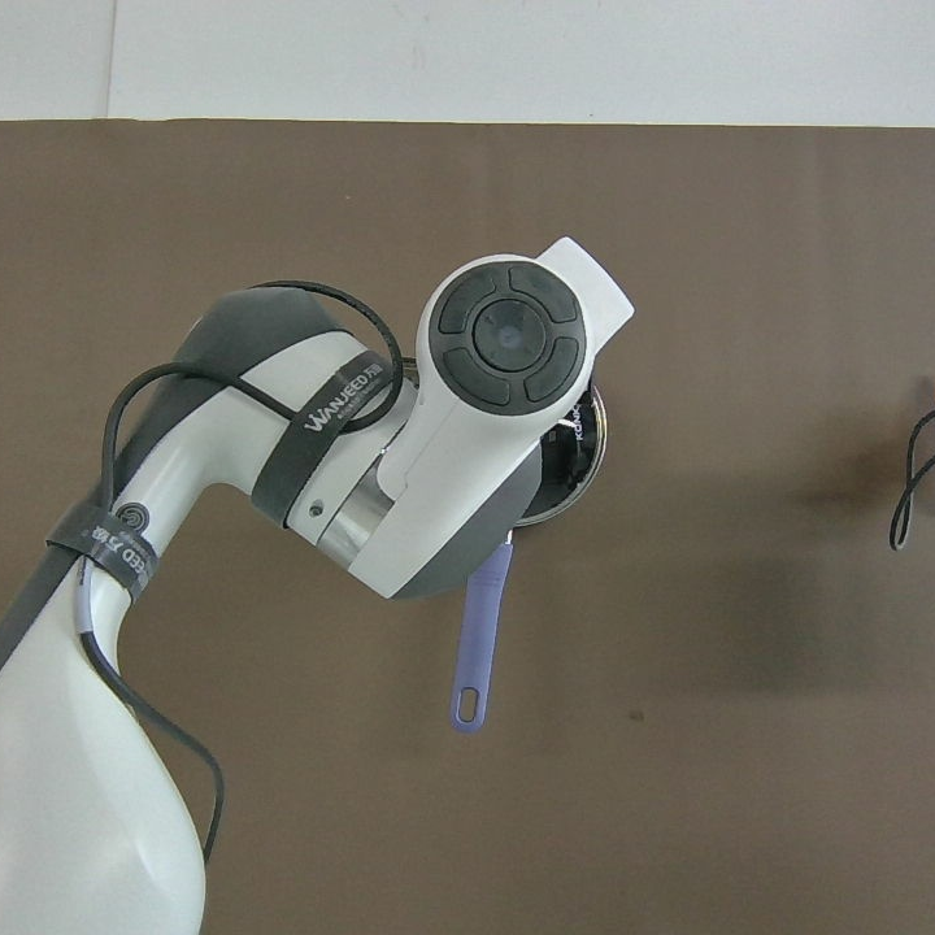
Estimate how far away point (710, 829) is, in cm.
84.0
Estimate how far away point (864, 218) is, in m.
0.923
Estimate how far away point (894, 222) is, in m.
0.925
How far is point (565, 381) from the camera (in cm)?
39.0
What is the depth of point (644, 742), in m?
0.849
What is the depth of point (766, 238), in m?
0.925
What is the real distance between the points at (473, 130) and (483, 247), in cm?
12.7
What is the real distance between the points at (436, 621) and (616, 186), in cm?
48.3
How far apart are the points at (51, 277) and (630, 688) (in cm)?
70.6
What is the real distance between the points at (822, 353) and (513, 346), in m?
0.609
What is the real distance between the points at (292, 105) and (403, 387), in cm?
62.0
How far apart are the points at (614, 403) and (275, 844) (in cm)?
53.1
